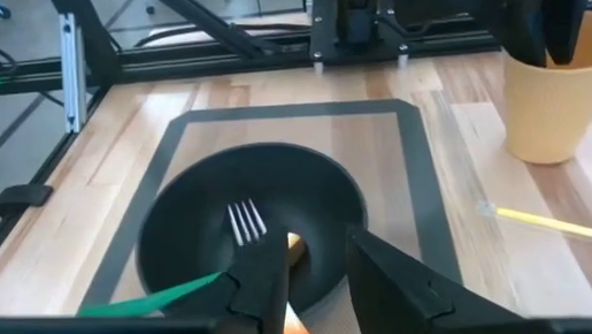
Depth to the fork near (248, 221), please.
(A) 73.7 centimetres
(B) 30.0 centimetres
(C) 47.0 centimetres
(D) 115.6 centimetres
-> B
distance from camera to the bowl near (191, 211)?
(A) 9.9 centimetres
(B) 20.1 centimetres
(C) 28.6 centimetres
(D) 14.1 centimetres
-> C
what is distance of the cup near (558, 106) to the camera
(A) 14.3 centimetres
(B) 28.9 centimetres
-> B
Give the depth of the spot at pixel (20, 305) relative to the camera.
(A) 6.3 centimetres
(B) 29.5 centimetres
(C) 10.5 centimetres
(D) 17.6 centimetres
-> B
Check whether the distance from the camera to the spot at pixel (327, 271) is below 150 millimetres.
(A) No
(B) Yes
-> A
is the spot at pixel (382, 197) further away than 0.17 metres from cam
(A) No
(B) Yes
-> B
